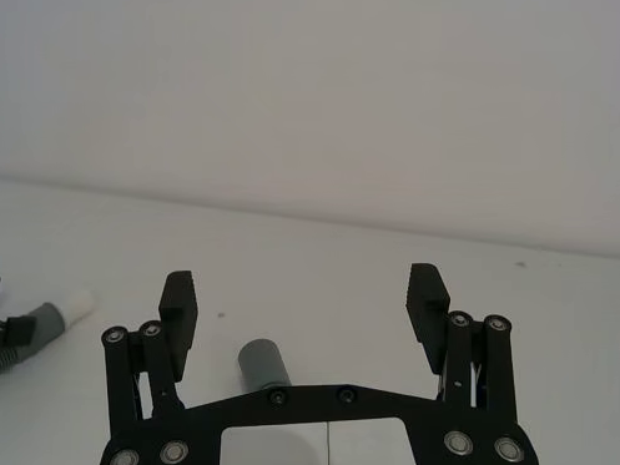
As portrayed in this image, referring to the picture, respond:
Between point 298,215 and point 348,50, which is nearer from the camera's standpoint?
point 348,50

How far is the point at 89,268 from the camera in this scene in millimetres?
399

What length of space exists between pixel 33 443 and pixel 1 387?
0.166 ft

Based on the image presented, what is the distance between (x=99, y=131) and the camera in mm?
473

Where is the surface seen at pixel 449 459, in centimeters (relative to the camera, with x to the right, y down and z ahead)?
(3.0, 4.8, 10.5)

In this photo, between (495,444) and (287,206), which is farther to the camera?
(287,206)

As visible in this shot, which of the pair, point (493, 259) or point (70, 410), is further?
point (493, 259)

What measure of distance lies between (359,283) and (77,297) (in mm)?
222

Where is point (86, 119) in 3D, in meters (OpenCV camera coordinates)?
(-0.219, -0.111, 0.467)

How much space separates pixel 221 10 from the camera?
0.392 meters

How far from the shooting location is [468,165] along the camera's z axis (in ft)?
1.430

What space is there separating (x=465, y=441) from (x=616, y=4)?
370 millimetres

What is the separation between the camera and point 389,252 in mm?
450

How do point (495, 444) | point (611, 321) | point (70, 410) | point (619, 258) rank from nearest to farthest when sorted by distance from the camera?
point (495, 444)
point (70, 410)
point (611, 321)
point (619, 258)

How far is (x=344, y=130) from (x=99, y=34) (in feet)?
0.761

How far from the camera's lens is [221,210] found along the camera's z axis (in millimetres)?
492

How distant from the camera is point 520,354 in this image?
1.174 ft

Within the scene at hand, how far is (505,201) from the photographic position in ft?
1.476

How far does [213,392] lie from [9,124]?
1.207 ft

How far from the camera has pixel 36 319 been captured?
0.312m

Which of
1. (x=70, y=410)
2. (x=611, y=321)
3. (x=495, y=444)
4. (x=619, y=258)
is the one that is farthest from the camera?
(x=619, y=258)

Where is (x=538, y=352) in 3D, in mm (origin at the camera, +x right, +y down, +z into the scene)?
(165, 87, 362)

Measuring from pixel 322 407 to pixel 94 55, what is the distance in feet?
1.388
